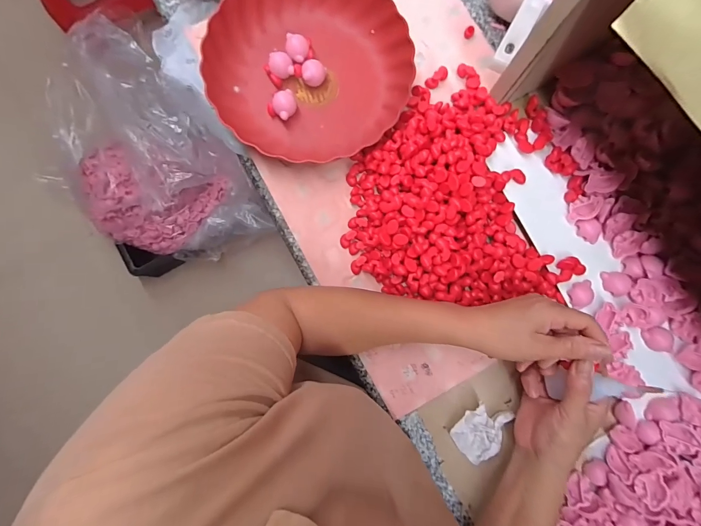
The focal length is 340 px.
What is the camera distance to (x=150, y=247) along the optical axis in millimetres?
983

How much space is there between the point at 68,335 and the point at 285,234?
1.336 meters

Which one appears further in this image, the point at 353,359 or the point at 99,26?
the point at 99,26

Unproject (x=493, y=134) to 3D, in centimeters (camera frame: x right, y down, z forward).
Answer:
(17.4, -15.6, 41.2)

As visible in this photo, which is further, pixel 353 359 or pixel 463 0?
pixel 463 0

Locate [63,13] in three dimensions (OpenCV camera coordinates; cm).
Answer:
(-86.1, -74.7, 101.4)

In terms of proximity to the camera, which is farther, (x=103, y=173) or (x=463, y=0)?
(x=103, y=173)

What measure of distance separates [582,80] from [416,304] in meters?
0.324

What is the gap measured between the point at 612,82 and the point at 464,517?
529mm

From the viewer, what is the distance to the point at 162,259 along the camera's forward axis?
1.045 metres

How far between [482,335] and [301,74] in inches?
14.44

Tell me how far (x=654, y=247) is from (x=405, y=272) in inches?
11.14

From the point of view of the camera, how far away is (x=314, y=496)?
197 mm

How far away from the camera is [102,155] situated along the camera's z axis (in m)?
0.970

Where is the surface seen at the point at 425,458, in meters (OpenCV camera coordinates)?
(0.088, 0.229, 0.398)

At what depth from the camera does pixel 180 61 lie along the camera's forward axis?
0.438 m

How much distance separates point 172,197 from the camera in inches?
37.25

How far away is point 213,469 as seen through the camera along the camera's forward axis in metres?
0.159

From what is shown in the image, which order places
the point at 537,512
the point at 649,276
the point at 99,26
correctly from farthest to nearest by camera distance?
1. the point at 99,26
2. the point at 649,276
3. the point at 537,512

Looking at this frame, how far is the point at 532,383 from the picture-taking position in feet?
1.162

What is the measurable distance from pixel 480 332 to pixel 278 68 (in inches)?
15.15

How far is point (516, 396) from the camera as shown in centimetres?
39.6

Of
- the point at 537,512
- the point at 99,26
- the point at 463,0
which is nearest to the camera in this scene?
the point at 537,512
